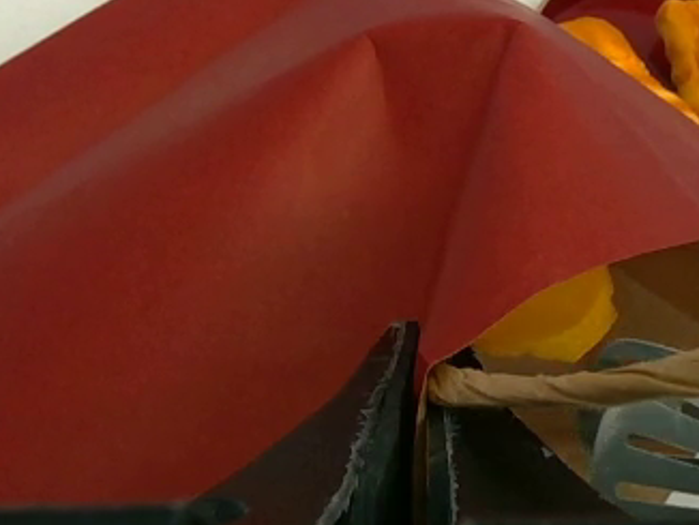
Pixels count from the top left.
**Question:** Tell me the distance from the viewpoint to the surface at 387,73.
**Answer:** 0.242 meters

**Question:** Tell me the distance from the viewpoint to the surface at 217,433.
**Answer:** 0.203 meters

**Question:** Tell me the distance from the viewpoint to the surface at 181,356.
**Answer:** 0.222 meters

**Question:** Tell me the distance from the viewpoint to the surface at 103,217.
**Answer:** 0.255 meters

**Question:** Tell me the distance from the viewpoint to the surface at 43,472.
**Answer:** 0.217 meters

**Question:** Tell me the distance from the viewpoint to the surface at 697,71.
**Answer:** 0.476 meters

